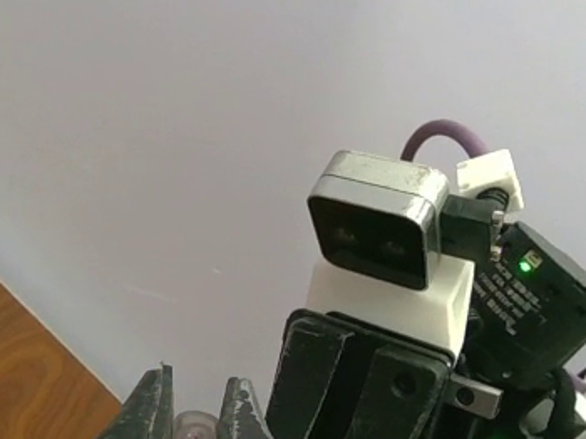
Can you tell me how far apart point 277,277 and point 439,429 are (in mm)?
505

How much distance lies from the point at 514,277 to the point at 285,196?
17.82 inches

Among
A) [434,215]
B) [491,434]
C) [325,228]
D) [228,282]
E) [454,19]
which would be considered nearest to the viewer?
[434,215]

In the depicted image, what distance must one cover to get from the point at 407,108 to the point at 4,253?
48.8cm

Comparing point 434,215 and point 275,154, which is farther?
point 275,154

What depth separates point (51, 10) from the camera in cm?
71.0

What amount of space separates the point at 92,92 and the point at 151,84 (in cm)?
6.8

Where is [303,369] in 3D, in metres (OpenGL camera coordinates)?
(0.004, -0.052, -0.223)

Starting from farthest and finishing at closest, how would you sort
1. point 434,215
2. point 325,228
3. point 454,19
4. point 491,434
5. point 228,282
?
point 228,282
point 454,19
point 491,434
point 325,228
point 434,215

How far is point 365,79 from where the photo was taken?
0.695 metres

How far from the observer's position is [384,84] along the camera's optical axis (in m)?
0.695

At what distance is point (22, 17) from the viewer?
714 millimetres

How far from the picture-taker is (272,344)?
0.740 meters

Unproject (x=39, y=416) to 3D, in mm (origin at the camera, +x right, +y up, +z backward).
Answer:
(-236, -182, -575)

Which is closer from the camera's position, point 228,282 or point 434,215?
point 434,215

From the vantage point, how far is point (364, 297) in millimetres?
238

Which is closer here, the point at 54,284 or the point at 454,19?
the point at 454,19

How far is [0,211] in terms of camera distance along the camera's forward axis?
744 mm

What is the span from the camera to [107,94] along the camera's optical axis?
717 mm

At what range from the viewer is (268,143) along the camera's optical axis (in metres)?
0.711

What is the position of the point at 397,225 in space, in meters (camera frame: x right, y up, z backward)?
(0.033, -0.002, -0.210)

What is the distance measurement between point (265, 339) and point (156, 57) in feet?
1.088

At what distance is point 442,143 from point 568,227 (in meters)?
0.156
